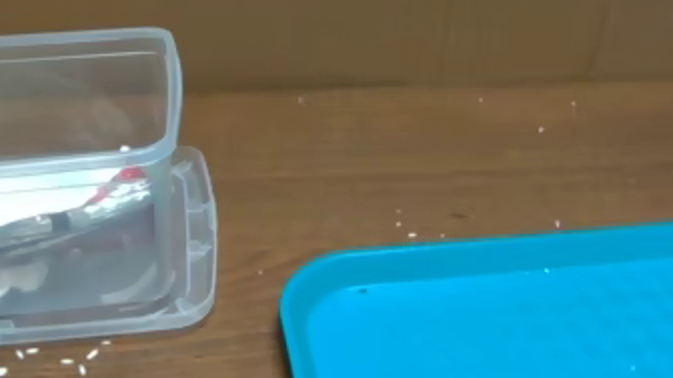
What's the camera depth reading for the spot at pixel (519, 289)?
=> Around 37.6cm.
What's the camera depth reading for the spot at pixel (619, 363)?
=> Around 33.2cm.
What's the camera depth reading for the spot at pixel (539, 163)?
=> Around 50.6cm.
What's the camera depth reading for the spot at pixel (527, 21)?
=> Around 61.7cm.
What's the camera depth reading for the spot at pixel (535, 371)?
=> Around 32.5cm.
What's the camera depth reading for the spot at pixel (251, 331)?
=> Around 34.0cm.
